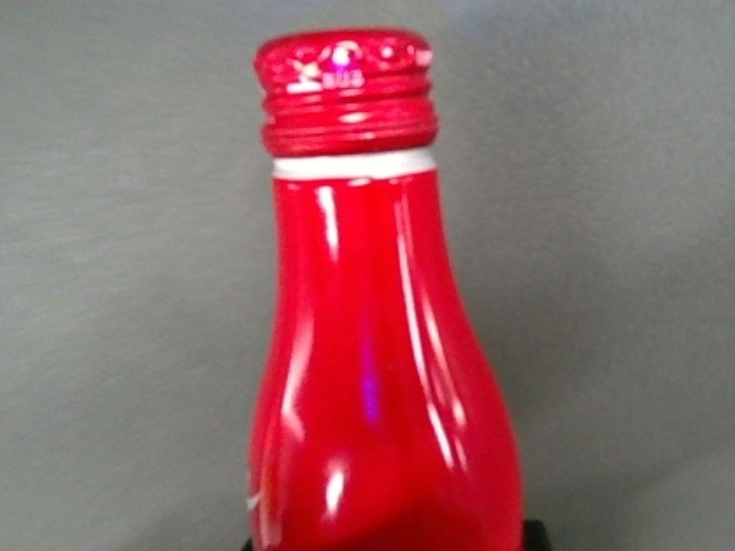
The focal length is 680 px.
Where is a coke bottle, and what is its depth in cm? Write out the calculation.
Location: (386, 481)
Edges: (262, 385), (495, 385)
Size in pixels = 495 - 262 = 233 px
Physical size ≈ 4.1 cm
Depth = focal length * physical size / size in pixels = 680 * 4.1 / 233 = 12.0 cm
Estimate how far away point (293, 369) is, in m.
0.113
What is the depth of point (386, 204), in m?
0.107
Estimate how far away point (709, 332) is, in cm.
16.8
